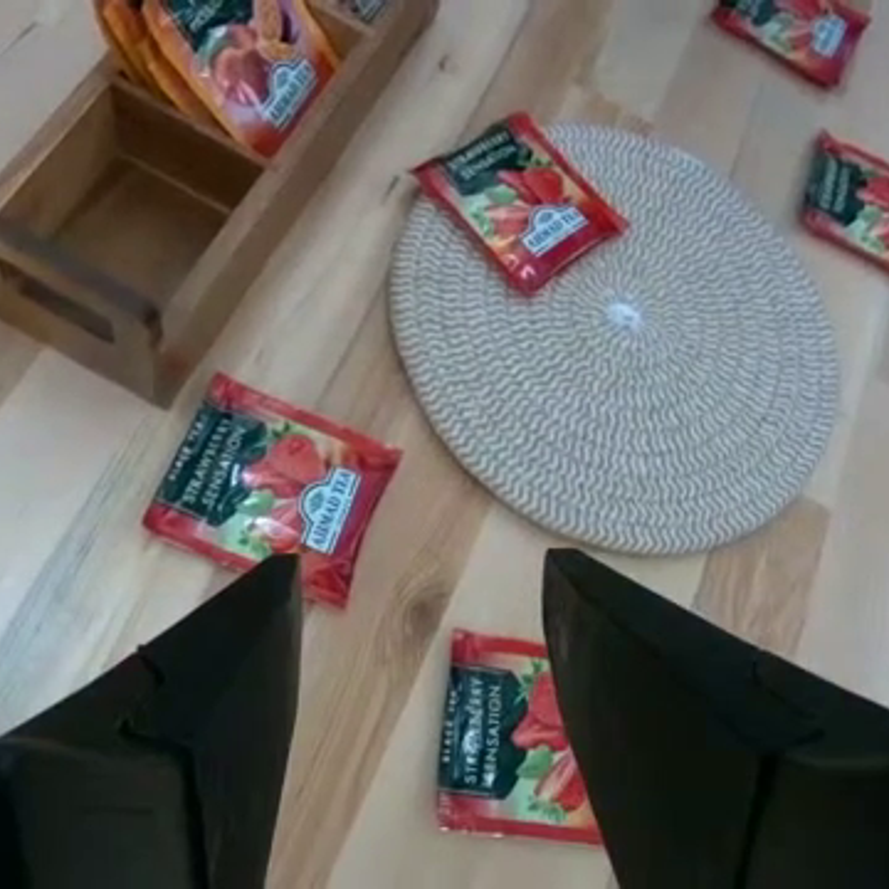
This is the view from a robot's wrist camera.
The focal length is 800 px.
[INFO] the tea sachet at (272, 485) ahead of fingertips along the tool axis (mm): 169
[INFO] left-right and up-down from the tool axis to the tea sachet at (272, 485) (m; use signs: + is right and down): (-0.040, 0.054)
